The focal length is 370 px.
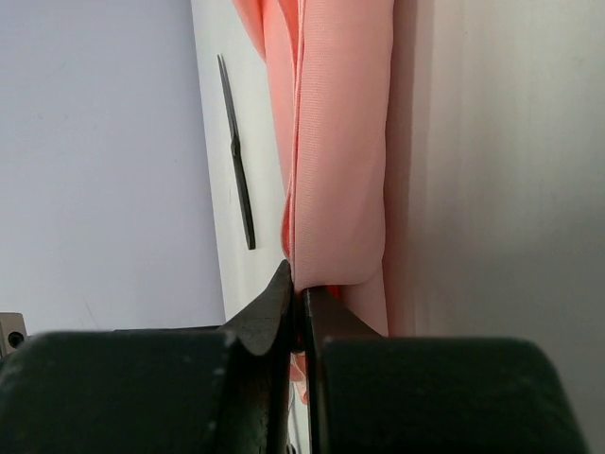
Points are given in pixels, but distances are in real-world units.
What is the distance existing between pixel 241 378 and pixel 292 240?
0.259 feet

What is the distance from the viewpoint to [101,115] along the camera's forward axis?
0.595 meters

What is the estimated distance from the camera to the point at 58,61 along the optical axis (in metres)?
0.565

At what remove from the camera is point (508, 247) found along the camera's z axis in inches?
3.53

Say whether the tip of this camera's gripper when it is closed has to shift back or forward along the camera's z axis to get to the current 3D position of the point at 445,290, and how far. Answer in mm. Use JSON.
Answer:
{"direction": "back", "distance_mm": 36}

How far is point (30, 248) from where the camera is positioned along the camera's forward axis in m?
0.578

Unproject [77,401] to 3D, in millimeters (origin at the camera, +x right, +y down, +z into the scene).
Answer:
(-19, 14, 30)

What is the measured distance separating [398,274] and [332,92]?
0.068 m

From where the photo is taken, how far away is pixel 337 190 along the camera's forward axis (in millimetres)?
116

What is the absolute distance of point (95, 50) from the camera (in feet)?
1.911

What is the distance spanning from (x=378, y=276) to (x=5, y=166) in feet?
2.125

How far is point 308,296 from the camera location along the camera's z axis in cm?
10.5

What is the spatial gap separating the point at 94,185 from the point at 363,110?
60.7 cm

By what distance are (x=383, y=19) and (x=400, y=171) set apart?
4.8 cm

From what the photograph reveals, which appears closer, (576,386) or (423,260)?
(576,386)

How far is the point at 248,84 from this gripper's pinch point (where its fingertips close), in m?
0.216

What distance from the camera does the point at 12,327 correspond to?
0.394 feet

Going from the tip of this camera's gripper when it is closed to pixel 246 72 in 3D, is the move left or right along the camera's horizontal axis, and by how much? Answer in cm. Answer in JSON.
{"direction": "left", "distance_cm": 4.5}

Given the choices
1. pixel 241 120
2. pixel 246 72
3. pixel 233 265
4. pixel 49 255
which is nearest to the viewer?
pixel 246 72

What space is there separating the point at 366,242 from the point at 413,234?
16mm

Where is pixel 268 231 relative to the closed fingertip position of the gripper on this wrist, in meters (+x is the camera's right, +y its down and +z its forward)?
(-0.026, -0.014, 0.153)

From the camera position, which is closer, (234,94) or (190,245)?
(234,94)

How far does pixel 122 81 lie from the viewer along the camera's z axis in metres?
0.602

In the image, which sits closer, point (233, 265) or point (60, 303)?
point (233, 265)

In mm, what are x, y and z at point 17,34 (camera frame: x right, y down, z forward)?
(-423, -283, 543)

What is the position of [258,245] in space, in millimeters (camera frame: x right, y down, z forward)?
(-42, 18, 345)

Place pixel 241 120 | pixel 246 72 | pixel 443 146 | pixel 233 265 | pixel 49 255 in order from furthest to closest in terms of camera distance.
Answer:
pixel 49 255 → pixel 233 265 → pixel 241 120 → pixel 246 72 → pixel 443 146
